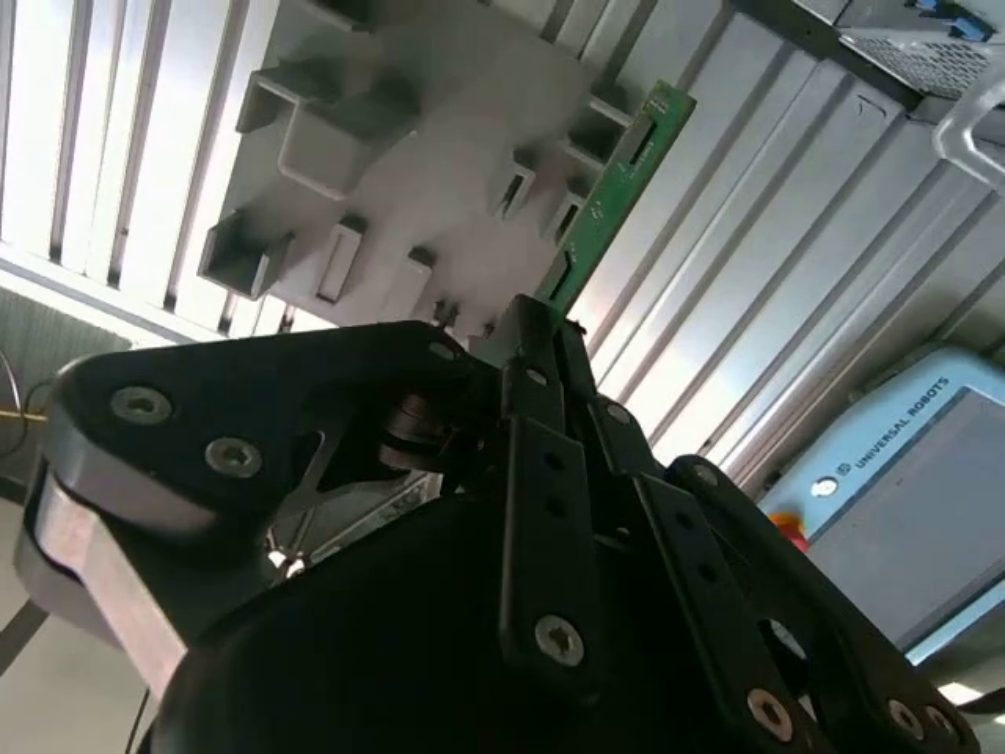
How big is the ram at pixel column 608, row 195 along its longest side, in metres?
It comes to about 0.062 m.
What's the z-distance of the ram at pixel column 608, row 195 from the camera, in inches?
Approximately 6.4 in.
